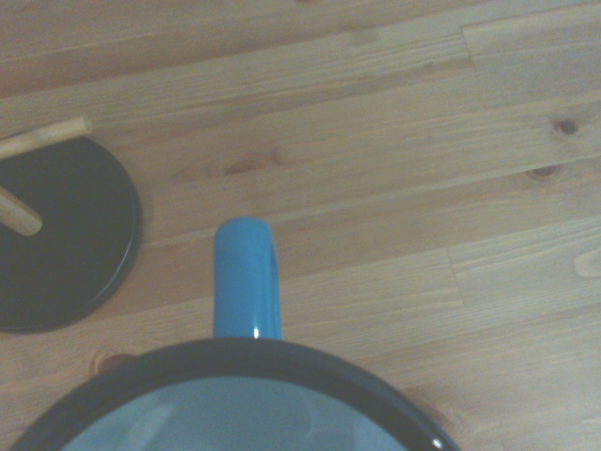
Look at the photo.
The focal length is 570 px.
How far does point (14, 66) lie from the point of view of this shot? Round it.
48 centimetres

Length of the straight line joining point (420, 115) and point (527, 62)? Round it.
10 centimetres

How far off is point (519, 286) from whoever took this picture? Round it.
42 centimetres

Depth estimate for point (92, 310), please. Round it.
42 centimetres

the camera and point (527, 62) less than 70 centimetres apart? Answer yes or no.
yes

